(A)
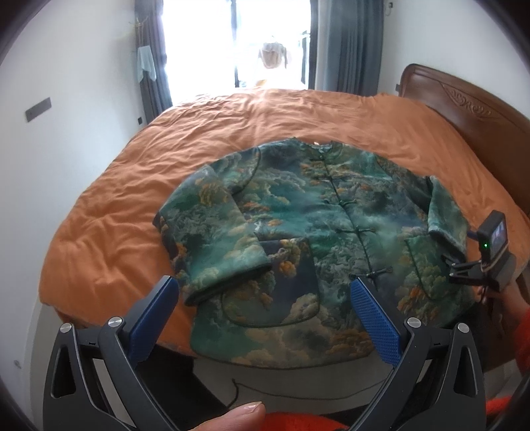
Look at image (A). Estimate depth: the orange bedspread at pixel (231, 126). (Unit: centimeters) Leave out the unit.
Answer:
80.7
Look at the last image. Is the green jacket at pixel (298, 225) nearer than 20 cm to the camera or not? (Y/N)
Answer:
N.
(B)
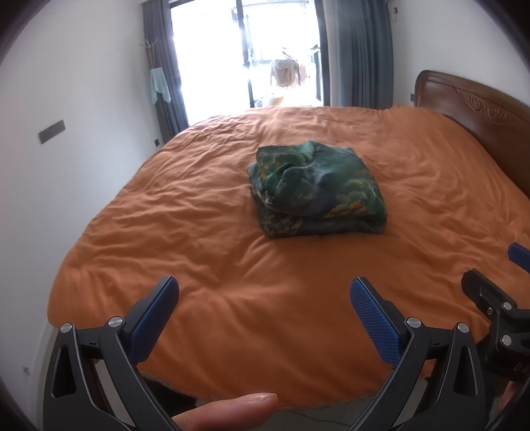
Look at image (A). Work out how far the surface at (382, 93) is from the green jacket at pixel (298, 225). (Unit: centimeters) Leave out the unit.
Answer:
195.7
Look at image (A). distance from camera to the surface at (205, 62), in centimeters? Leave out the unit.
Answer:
211.4
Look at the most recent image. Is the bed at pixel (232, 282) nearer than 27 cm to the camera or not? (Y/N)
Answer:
N.
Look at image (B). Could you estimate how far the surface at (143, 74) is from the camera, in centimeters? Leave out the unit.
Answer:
166.3
